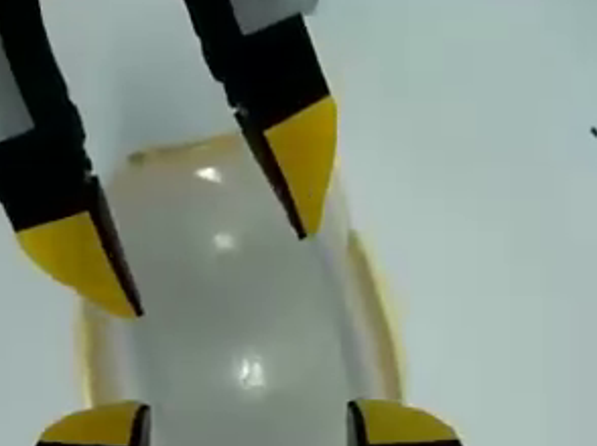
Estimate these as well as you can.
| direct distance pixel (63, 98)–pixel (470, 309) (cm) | 22.5 |
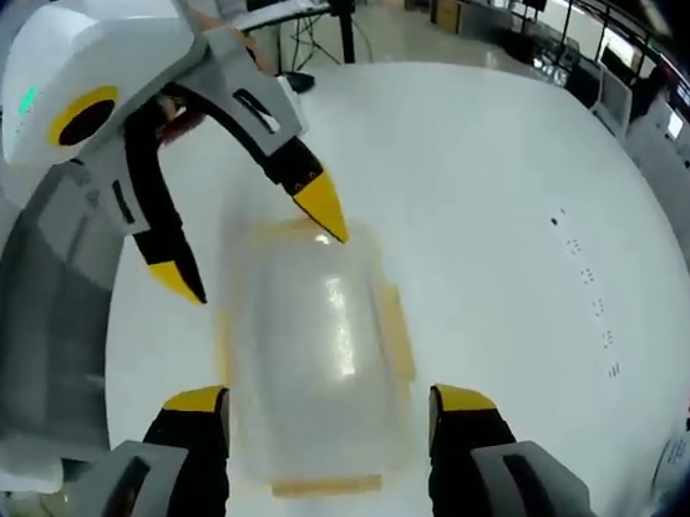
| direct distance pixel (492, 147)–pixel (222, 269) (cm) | 40.2 |
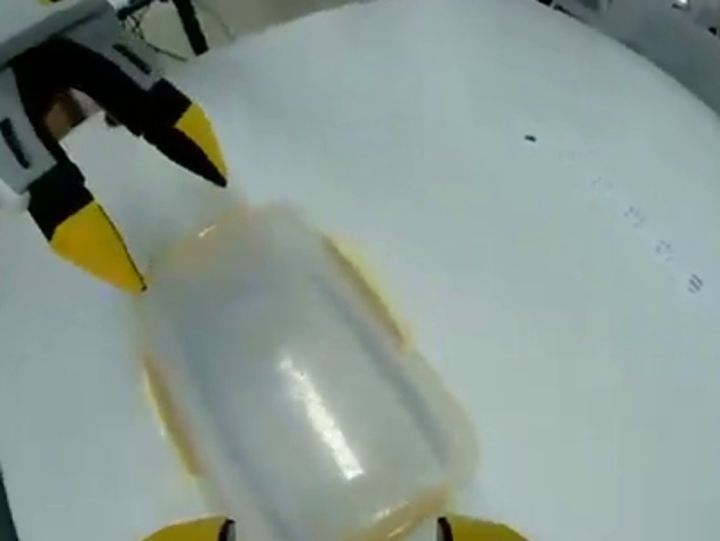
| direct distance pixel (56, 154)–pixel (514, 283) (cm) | 27.5 |
